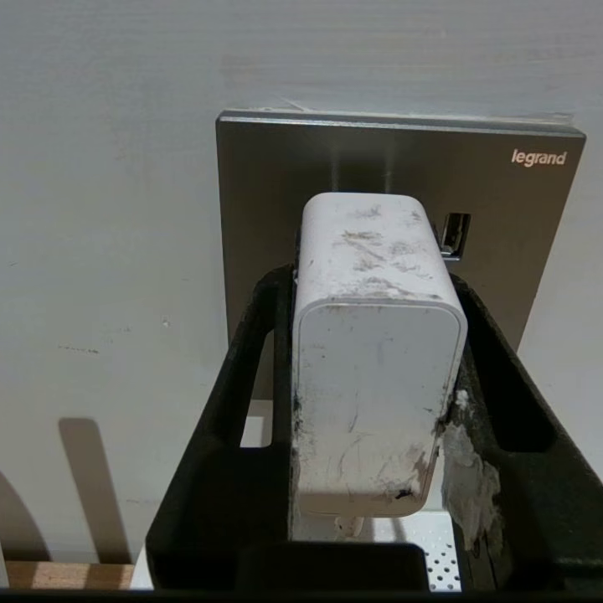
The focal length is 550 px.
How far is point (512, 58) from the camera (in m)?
0.126
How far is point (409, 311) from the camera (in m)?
0.095
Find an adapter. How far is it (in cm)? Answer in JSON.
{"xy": [377, 353], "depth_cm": 9.9}
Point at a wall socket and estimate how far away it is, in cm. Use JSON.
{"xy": [515, 202], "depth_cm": 13.6}
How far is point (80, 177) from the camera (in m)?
0.143
